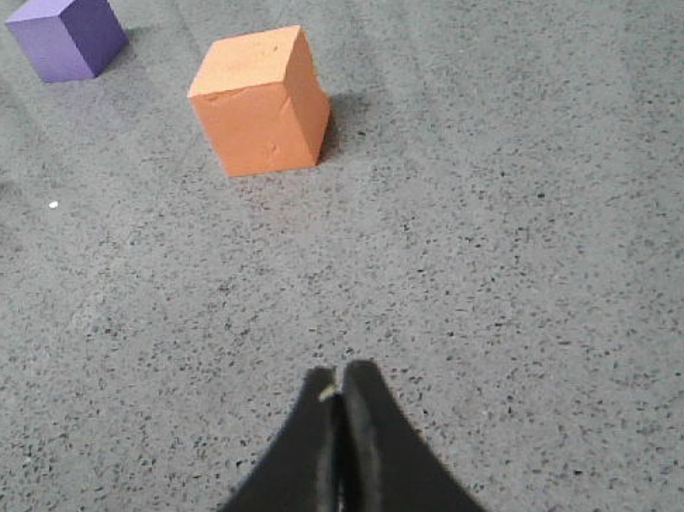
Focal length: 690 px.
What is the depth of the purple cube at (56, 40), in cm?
59.6
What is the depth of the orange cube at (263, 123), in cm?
42.0
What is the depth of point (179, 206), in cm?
42.7
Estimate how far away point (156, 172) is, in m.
0.461
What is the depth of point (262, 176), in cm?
42.6
